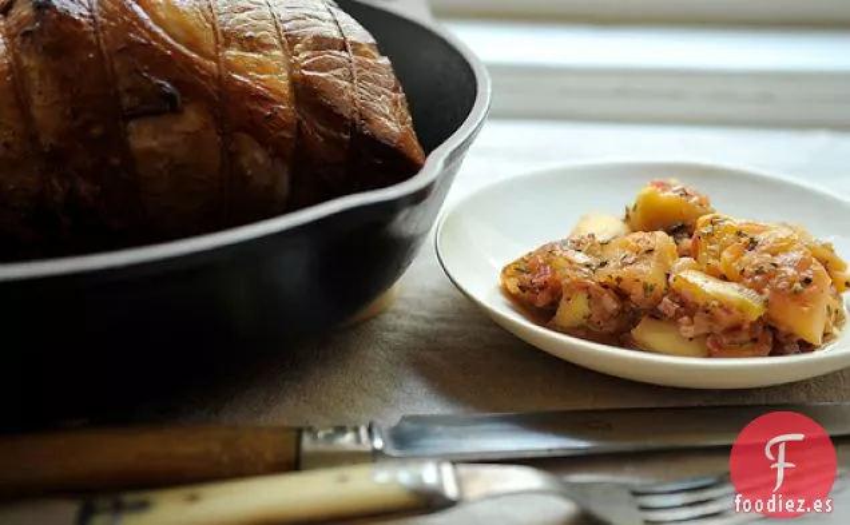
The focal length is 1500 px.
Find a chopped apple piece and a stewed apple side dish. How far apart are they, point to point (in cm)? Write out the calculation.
Chopped apple piece: at (718, 294), depth: about 53.2 cm
Stewed apple side dish: at (684, 279), depth: about 53.9 cm
Difference in the image plane: about 1.2 cm
Depth difference = 53.9 - 53.2 = 0.7 cm
Straight-line distance = sqrt(difference in the image plane^2 + depth difference^2) = sqrt(1.2^2 + 0.7^2) = 1.4 cm
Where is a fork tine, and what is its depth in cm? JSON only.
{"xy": [684, 496], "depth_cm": 49.2}
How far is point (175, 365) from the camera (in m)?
0.48
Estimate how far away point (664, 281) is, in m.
0.55
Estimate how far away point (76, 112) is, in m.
0.51
